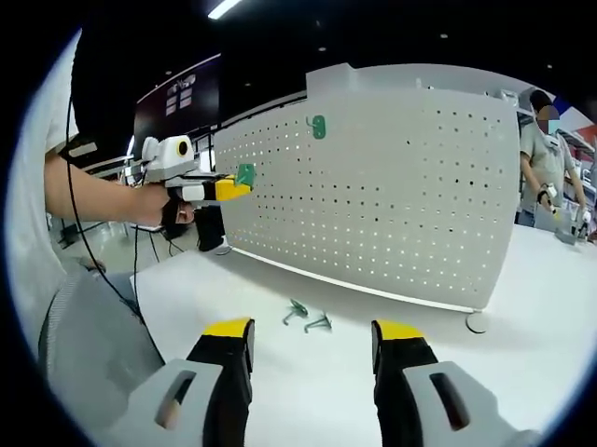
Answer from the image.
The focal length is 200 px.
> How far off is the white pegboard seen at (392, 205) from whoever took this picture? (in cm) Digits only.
30
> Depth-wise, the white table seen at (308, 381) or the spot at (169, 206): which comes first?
white table seen at (308, 381)
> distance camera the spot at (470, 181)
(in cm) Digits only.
21
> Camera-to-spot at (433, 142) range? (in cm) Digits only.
23
